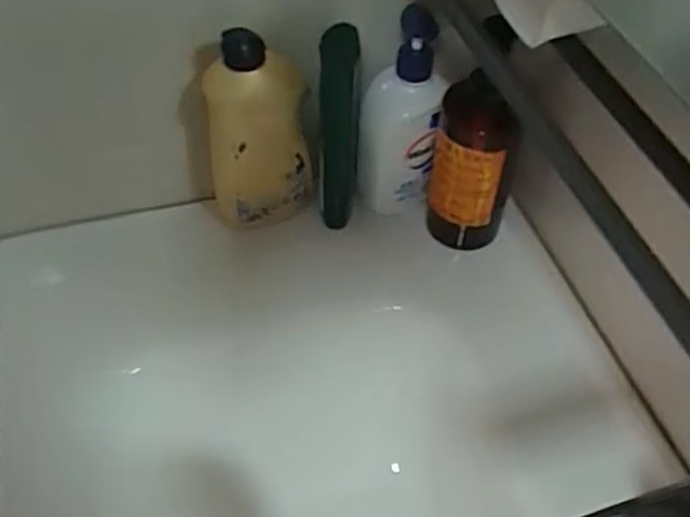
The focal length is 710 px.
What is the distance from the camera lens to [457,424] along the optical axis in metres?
0.61

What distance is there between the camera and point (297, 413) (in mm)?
635

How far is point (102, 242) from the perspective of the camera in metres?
0.69

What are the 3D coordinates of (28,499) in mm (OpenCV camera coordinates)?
(-277, 212, 639)

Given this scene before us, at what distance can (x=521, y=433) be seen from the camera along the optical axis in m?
0.60

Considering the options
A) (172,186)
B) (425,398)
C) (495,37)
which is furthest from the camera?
(172,186)

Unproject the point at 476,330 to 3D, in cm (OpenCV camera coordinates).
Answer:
(11.7, 6.4, 62.8)

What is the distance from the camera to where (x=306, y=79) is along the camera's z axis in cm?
57.3

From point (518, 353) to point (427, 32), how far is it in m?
0.28

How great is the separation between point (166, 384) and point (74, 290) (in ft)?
0.42

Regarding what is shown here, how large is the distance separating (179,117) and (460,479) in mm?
403

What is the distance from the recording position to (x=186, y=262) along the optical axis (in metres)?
0.70

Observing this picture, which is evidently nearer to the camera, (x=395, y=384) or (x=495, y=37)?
(x=495, y=37)

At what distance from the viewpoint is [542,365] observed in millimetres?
598

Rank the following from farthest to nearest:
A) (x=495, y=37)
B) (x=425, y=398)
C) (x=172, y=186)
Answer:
(x=172, y=186), (x=425, y=398), (x=495, y=37)

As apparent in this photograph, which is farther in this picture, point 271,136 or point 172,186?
point 172,186

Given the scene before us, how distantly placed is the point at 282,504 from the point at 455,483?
157mm

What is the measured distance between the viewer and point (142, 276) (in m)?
0.69

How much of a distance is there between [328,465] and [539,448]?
0.608 ft

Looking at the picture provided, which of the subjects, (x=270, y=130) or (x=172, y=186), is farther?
(x=172, y=186)

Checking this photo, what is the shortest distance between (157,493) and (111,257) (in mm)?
223

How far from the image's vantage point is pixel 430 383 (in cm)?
62.0

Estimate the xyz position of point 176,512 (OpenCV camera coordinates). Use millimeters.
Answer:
(-152, 230, 652)
